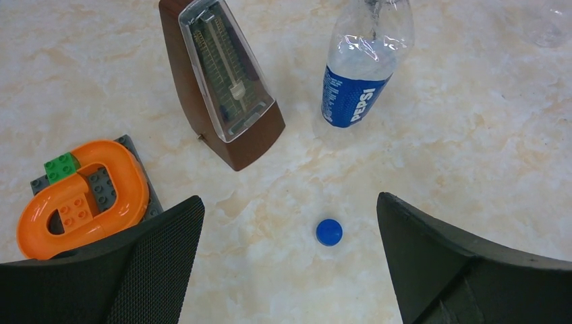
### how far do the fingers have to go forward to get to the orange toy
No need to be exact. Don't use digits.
Four inches

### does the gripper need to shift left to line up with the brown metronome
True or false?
True

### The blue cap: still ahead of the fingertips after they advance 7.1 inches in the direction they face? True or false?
False

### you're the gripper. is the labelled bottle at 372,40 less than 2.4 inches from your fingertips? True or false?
False

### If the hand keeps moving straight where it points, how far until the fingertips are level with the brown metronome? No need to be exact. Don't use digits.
Six inches

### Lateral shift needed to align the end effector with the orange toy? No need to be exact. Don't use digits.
Left by ten inches

